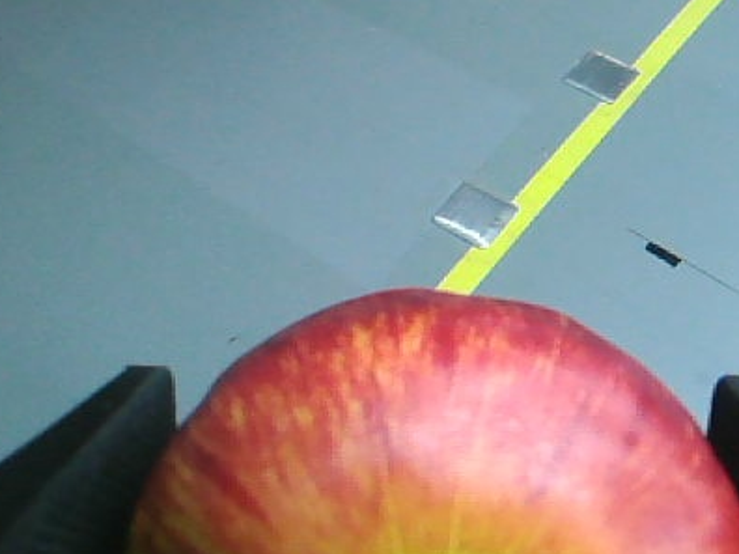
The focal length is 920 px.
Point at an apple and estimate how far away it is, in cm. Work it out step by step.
Location: (432, 487)
Endpoints: (146, 486), (732, 486)
Size in the image = 732 - 146 = 586 px
Physical size ≈ 6.6 cm
Distance from the camera = focal length * physical size / size in the image = 920 * 6.6 / 586 = 10.4 cm
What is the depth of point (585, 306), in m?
1.526
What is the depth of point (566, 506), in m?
0.095
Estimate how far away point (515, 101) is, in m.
1.832
